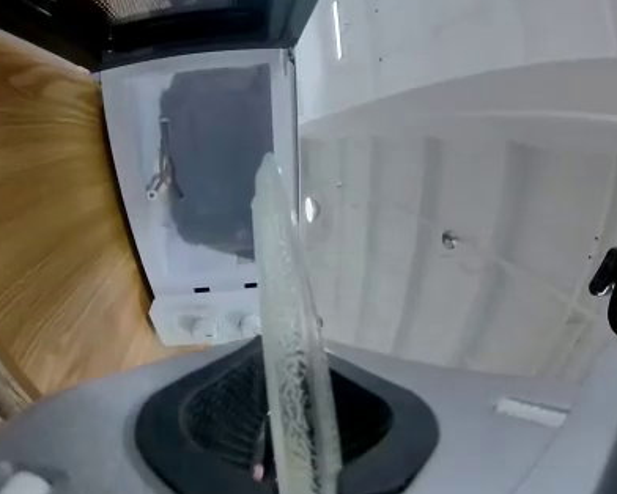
Input: Can you tell how far the spot at pixel x=183, y=117 is from the camera?
Output: 0.250 metres
Input: What distance separates the spot at pixel x=247, y=33 from the camera?
Output: 0.175 metres
Input: Is the spot at pixel x=129, y=60 set back farther from the camera than the spot at pixel x=117, y=298?
Output: no
Input: What distance is there between the spot at pixel x=99, y=317 and the spot at pixel x=93, y=243?
Output: 0.090 metres
Input: how far away is the spot at pixel x=247, y=33 from the spot at pixel x=117, y=298
Output: 0.357 metres
Input: Give the depth of the spot at pixel x=233, y=153 relative to the camera.
Output: 0.289 metres
Input: Could you estimate how far the spot at pixel x=99, y=317 is from the camera?
Output: 0.217 metres
